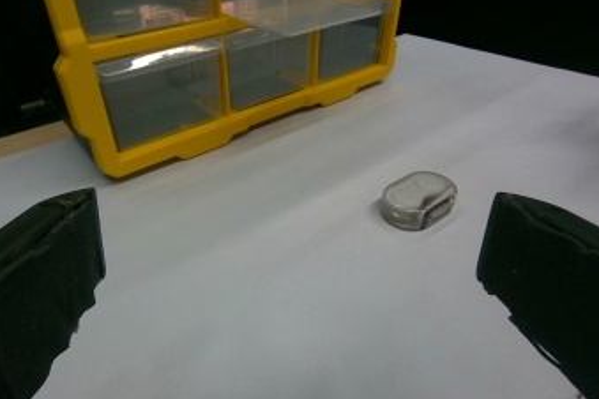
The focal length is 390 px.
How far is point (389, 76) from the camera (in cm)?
53.9
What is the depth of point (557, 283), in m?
0.070
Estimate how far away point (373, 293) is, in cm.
24.2
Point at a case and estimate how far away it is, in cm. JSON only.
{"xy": [417, 198], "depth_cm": 29.1}
